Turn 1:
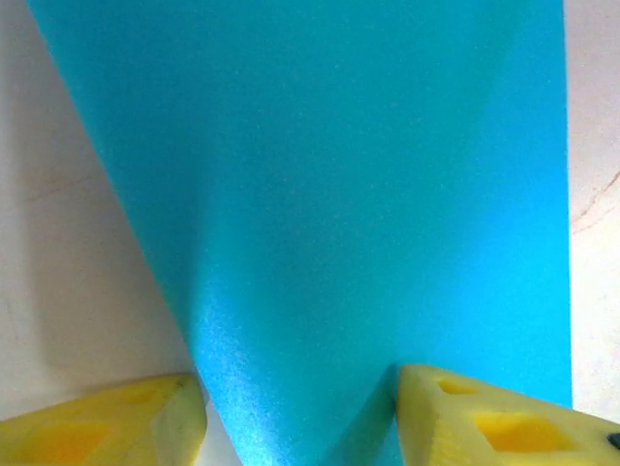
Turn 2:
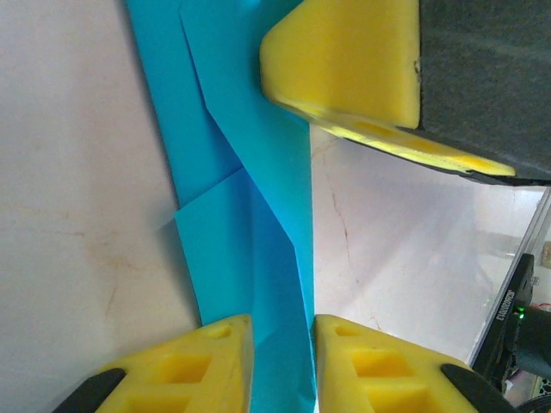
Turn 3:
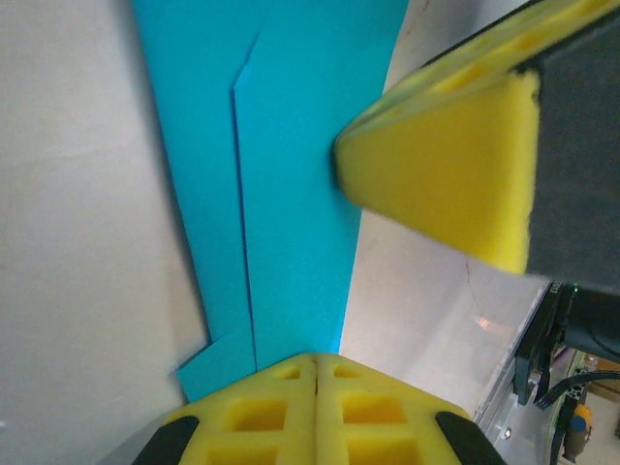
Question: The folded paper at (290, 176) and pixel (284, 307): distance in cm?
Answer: 2.8 centimetres

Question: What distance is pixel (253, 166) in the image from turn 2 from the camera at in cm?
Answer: 8.6 centimetres

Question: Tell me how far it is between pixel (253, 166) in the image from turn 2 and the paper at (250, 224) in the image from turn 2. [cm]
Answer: 1.5 centimetres

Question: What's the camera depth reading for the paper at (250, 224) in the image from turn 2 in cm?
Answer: 8.9 centimetres

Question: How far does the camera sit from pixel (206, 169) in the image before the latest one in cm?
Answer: 7.9 centimetres

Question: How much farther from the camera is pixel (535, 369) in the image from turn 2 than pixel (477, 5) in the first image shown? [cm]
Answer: 22.8 centimetres

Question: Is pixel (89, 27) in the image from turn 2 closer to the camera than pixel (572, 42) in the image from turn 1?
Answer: yes

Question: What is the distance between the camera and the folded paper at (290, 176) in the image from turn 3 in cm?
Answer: 7.4 centimetres

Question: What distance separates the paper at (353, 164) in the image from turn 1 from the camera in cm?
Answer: 8.5 centimetres

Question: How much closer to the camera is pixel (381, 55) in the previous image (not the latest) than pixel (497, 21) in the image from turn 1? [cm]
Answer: 2.8 centimetres

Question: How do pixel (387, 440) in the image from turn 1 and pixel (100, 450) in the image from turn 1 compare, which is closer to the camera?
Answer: pixel (100, 450) in the image from turn 1

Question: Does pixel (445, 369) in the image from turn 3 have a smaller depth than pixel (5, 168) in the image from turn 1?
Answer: no

